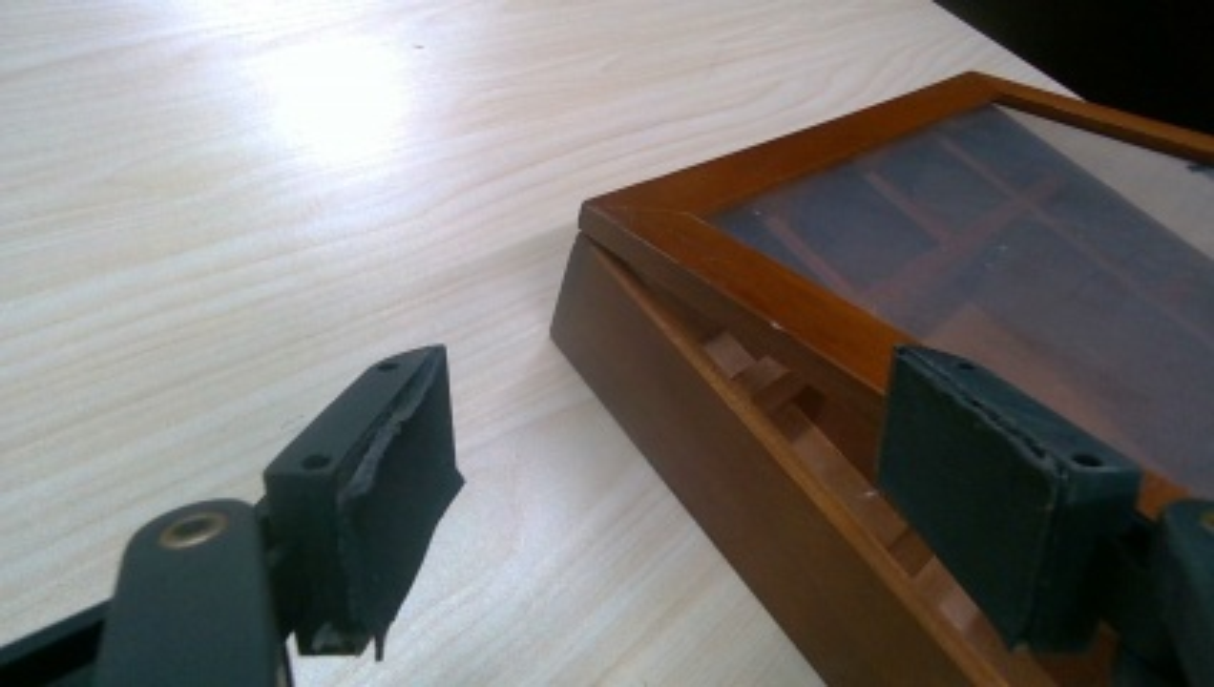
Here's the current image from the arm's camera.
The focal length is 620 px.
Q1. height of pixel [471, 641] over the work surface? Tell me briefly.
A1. Its height is 0.0 in.

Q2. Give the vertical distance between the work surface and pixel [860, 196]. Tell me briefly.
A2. It's 2.3 in up.

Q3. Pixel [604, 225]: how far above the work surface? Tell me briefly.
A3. It's 2.1 in up.

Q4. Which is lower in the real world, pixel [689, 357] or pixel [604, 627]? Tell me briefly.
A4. Pixel [604, 627] is lower.

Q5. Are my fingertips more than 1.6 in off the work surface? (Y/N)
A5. Y

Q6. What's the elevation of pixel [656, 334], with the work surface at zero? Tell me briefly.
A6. It's 1.7 in up.

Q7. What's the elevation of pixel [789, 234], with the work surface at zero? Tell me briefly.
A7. Its height is 2.4 in.

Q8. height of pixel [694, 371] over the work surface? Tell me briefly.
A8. Its height is 1.7 in.

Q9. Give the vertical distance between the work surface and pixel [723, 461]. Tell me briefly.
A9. Its height is 1.1 in.

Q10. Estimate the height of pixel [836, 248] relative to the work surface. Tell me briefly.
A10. It's 2.4 in up.

